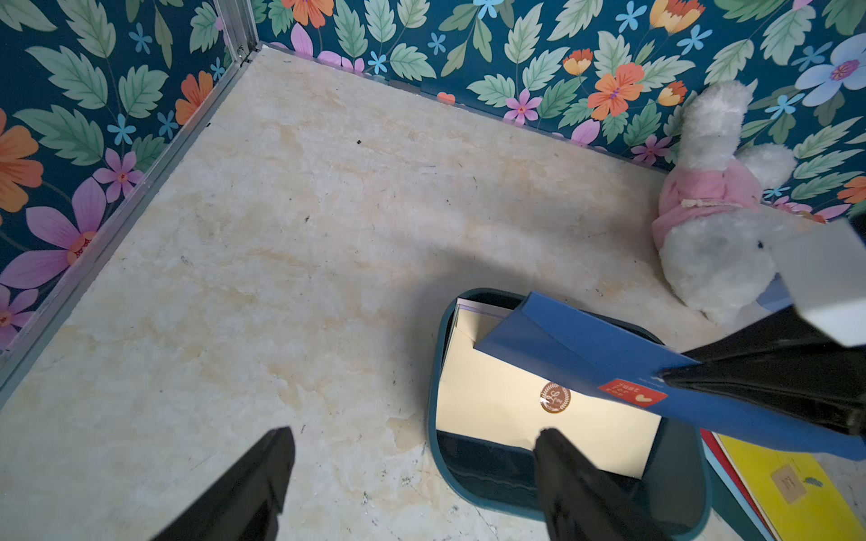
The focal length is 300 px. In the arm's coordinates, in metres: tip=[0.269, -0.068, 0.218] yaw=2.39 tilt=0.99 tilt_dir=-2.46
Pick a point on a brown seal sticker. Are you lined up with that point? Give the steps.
Brown seal sticker: at (555, 399)
Where the gripper would land if lowered straight down: (374, 449)
Offset right in the image ~ 0.159 m
Offset up in the image ~ 0.036 m
Image right, in the arm's axes = (cos(yaw), sin(yaw)) = (cos(2.39), sin(2.39)) = (-0.731, 0.683)
Image up, in the arm's axes = (-sin(yaw), cos(yaw)) = (-0.683, -0.731)
Move = offset right * image right + offset up * image up = 0.159 * (-0.731, 0.683) + 0.036 * (-0.683, -0.731) = (-0.141, 0.082) m
Goal = tip + move = (0.269, -0.068) + (-0.141, 0.082) = (0.128, 0.014) m
Distance to move = sqrt((-0.141)**2 + 0.082**2) = 0.163 m
Lined up (within 0.02 m)? 0.163 >= 0.02, so no
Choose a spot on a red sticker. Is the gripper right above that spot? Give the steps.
Red sticker: at (624, 389)
Where the gripper would land if lowered straight down: (374, 449)
Offset right in the image ~ 0.166 m
Offset up in the image ~ 0.033 m
Image right, in the arm's axes = (cos(yaw), sin(yaw)) = (cos(2.39), sin(2.39)) = (-0.731, 0.683)
Image up, in the arm's axes = (-sin(yaw), cos(yaw)) = (-0.683, -0.731)
Move = offset right * image right + offset up * image up = 0.166 * (-0.731, 0.683) + 0.033 * (-0.683, -0.731) = (-0.144, 0.089) m
Goal = tip + move = (0.269, -0.068) + (-0.144, 0.089) = (0.125, 0.021) m
Distance to move = sqrt((-0.144)**2 + 0.089**2) = 0.169 m
Lined up (within 0.02 m)? 0.169 >= 0.02, so no
